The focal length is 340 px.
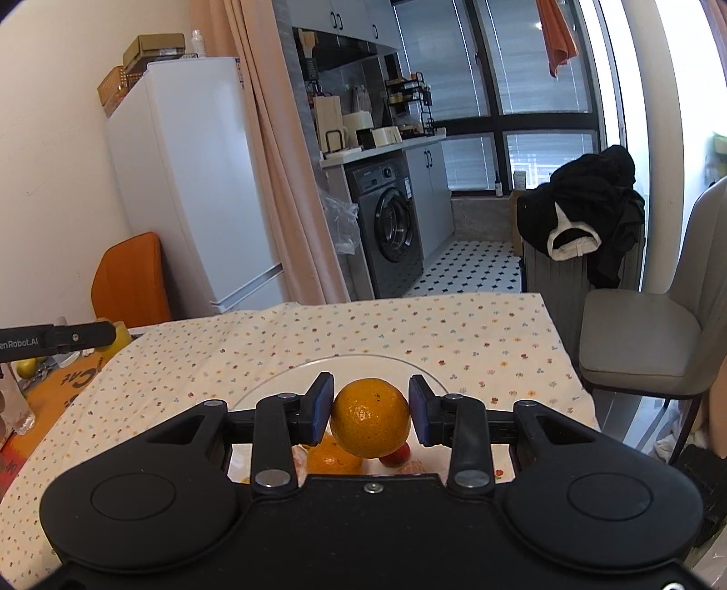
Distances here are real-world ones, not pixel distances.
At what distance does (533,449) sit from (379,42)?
8.410 ft

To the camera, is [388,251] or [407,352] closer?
[407,352]

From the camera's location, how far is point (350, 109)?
87.23 inches

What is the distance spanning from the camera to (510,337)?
0.361m

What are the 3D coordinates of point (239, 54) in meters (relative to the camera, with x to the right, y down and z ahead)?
(-0.500, -0.916, 0.941)

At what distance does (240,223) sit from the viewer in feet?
3.590

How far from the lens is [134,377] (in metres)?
0.433

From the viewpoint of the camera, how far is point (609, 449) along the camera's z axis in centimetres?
5.6

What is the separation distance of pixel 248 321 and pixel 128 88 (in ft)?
3.693

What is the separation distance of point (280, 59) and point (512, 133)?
6.152 feet

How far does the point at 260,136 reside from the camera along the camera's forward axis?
1.079 meters

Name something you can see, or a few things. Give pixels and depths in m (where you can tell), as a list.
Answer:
- grey chair (650, 336): 0.674 m
- small red fruit (396, 454)
- glass plate (303, 380)
- orange chair (130, 277): 1.036 m

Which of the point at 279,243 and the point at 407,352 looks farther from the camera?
the point at 279,243

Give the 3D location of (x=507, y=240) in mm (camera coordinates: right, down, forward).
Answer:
(1052, -466, 2491)

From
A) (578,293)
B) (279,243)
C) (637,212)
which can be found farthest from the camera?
(279,243)

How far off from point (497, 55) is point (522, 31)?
11.66 inches

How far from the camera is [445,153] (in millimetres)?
2548

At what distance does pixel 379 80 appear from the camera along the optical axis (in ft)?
7.745
